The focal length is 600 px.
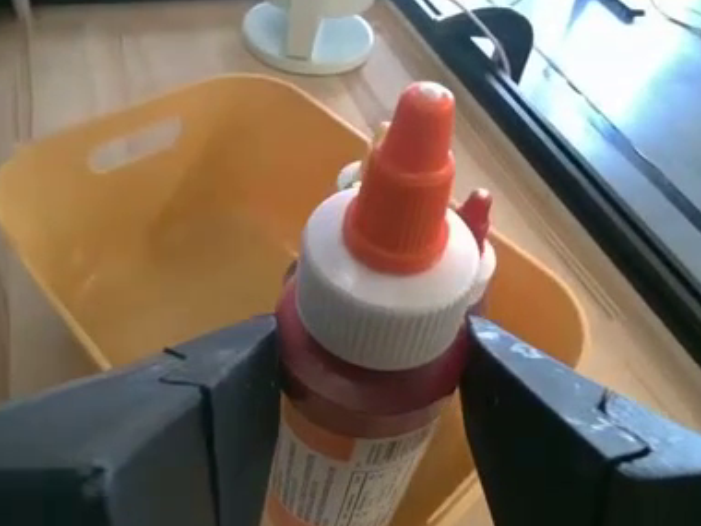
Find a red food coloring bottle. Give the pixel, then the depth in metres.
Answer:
(380, 370), 0.093 metres

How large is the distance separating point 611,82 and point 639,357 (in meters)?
2.258

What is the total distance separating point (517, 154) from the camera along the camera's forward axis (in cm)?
41.3

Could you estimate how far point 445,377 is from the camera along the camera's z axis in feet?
0.318

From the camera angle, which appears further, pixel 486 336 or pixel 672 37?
pixel 672 37

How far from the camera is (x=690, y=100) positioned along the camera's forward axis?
2.275 metres

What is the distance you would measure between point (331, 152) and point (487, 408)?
18.9 centimetres

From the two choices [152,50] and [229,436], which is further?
[152,50]

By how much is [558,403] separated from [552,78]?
2391mm

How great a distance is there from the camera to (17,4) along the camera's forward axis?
16.40 inches

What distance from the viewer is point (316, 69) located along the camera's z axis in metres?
0.430

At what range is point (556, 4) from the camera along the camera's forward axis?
267.6cm

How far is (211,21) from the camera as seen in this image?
0.465m

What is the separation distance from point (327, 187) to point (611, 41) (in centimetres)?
263.5

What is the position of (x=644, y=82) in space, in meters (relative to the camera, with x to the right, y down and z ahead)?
(1.124, -0.695, 2.312)

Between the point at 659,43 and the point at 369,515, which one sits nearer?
the point at 369,515

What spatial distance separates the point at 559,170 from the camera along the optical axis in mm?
388

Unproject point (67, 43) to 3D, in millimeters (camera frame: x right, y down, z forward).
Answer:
(-205, -158, 413)

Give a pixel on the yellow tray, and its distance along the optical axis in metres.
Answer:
(170, 211), 0.290 metres
